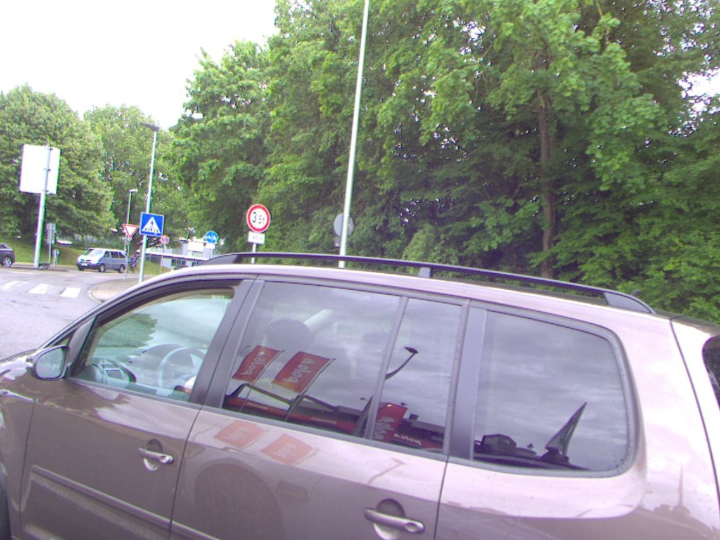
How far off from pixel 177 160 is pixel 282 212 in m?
6.23

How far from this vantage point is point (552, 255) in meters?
18.0

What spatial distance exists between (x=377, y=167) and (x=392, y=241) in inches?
151

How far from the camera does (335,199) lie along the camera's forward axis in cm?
2483

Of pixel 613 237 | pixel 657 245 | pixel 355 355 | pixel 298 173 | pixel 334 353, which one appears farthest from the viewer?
pixel 298 173

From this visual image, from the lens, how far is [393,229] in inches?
868

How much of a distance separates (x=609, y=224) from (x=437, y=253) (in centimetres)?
651

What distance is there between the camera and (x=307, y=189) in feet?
80.0

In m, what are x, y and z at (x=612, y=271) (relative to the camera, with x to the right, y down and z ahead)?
(6.91, 0.03, 16.53)

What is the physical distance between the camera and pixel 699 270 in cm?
1386

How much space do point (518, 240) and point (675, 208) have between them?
197 inches

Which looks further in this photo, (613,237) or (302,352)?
(613,237)

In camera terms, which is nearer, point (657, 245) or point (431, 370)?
point (431, 370)

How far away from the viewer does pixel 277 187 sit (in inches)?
1205

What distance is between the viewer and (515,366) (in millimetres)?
1761

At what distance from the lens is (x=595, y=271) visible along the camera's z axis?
16.6 metres

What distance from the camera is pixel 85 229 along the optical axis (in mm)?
59952

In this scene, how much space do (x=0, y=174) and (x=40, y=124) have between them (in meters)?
5.69

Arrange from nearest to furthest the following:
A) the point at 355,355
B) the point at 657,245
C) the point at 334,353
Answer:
the point at 334,353
the point at 355,355
the point at 657,245

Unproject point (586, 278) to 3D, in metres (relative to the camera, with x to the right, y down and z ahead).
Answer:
(6.13, 0.22, 16.40)

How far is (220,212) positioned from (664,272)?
87.0 feet

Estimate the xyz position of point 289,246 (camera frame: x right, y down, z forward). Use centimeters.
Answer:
(-321, -102, 3003)

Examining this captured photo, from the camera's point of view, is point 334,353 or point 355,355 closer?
point 334,353
